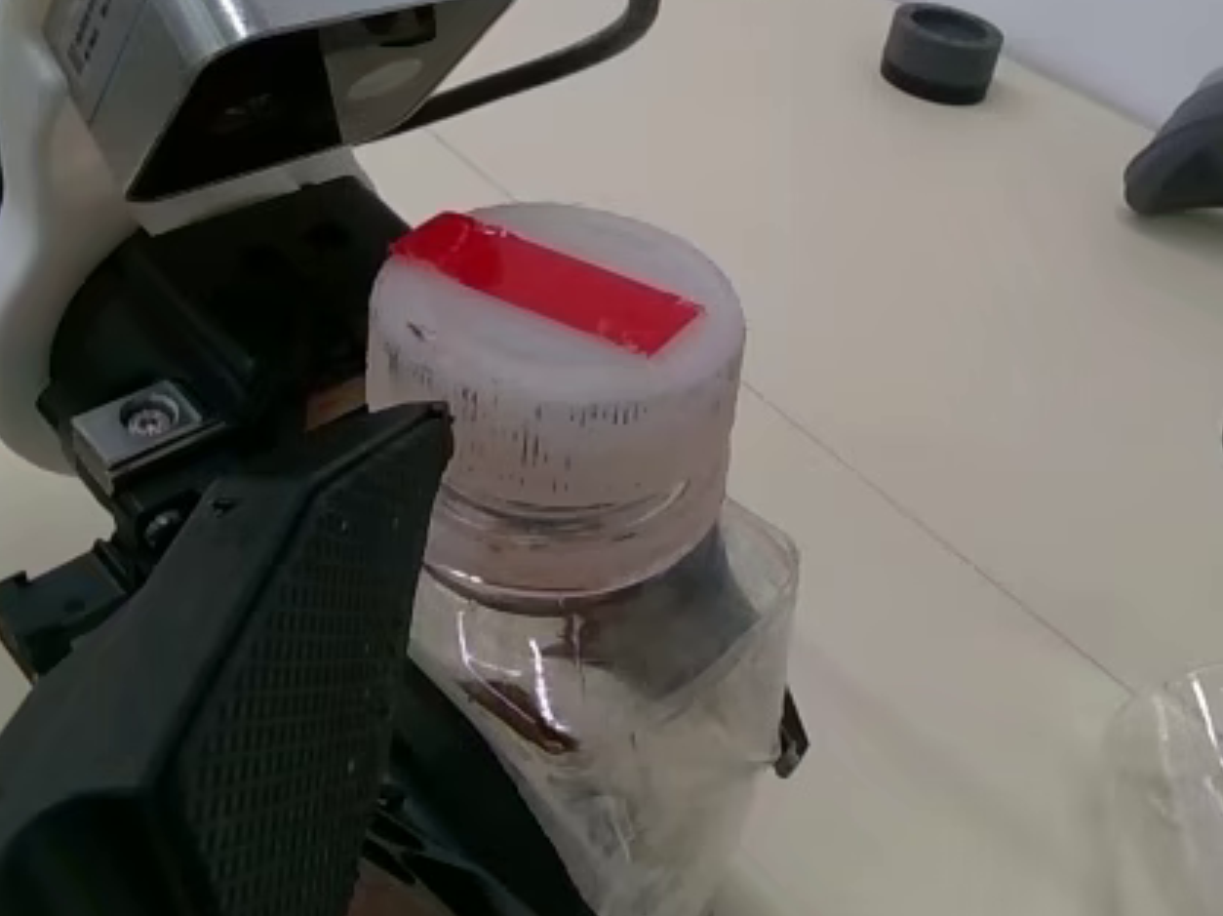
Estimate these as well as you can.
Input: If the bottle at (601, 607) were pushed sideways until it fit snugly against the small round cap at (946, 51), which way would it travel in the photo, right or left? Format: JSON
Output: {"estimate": "right"}
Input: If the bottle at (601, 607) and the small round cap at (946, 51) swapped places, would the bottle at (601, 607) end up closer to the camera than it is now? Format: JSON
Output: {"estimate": "no"}
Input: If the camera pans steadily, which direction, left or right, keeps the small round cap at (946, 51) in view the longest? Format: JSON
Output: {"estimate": "right"}
